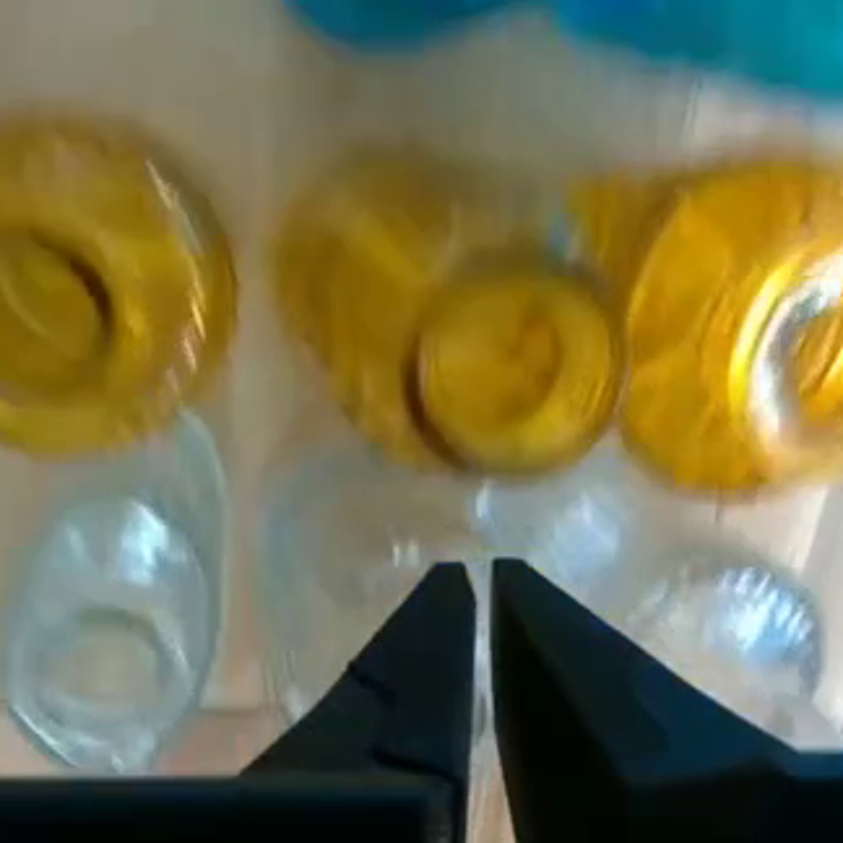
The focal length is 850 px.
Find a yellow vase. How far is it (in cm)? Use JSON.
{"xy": [766, 258], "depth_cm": 14.7}
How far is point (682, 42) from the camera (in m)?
0.150
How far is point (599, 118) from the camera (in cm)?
22.5
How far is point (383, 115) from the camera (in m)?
0.216
